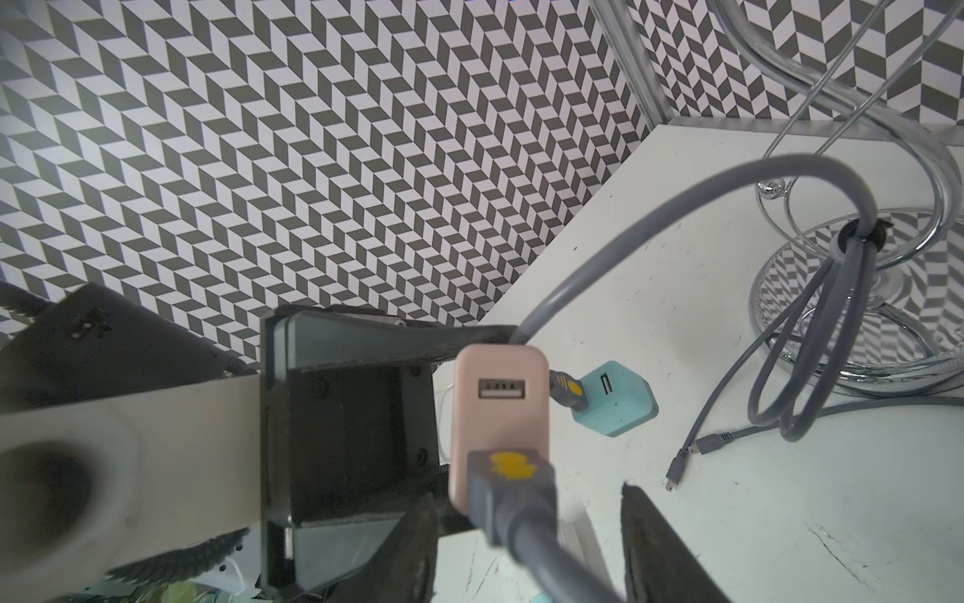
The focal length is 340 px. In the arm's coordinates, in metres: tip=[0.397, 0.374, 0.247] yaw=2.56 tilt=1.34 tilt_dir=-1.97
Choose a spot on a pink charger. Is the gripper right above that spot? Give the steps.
Pink charger: pixel (497, 402)
Going straight down, the gripper lands at: (501, 503)
Offset right in the image ≈ 0.012 m
Offset up in the image ≈ 0.016 m
Image right, in the arm's axes = (cos(yaw), sin(yaw)) = (cos(2.56), sin(2.56)) = (-0.836, 0.549)
Image up, in the arm's axes = (-sin(yaw), cos(yaw)) = (-0.549, -0.836)
Move = offset right · image right + offset up · image up = 0.012 · (-0.836, 0.549) + 0.016 · (-0.549, -0.836) = (-0.019, -0.007) m
Goal = tip + move = (0.397, 0.374) + (-0.019, -0.007) = (0.378, 0.367) m
Length of the move = √((-0.019)² + (-0.007)²) = 0.02025 m
Lined up (within 0.02 m)? 0.02025 ≥ 0.02, so no
